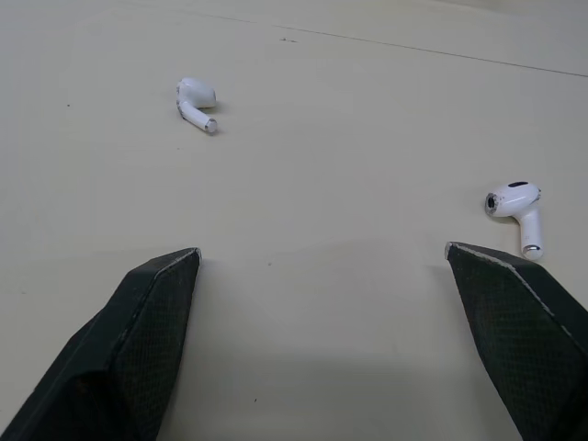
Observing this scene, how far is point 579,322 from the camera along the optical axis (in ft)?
0.197

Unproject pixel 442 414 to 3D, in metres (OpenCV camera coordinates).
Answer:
(0.034, 0.044, 0.081)

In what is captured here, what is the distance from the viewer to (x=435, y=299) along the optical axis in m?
0.104

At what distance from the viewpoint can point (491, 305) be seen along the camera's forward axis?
0.260ft

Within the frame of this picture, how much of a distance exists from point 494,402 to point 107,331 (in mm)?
86

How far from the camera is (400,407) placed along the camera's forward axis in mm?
83

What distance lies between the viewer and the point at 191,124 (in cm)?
14.5

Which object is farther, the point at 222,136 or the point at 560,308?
the point at 222,136

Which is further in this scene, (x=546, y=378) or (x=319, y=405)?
(x=319, y=405)

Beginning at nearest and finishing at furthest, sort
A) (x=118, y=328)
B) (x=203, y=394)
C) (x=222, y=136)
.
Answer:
(x=118, y=328) → (x=203, y=394) → (x=222, y=136)

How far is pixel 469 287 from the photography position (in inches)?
3.51

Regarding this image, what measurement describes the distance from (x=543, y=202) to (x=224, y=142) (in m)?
0.125

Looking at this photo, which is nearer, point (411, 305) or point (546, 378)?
point (546, 378)

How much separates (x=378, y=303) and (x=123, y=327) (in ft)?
0.222

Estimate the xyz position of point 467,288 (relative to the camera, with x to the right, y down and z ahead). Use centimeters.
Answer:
(4.4, 1.7, 9.1)

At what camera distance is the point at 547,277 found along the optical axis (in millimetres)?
70

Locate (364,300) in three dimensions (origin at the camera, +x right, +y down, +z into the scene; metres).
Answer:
(0.020, 0.023, 0.102)

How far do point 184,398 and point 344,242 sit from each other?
0.063 metres

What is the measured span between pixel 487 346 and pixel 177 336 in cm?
7.2

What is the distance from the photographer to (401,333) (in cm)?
9.6

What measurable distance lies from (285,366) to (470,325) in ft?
0.161

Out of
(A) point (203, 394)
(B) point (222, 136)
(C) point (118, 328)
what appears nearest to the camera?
(C) point (118, 328)

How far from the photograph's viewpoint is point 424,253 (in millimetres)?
112
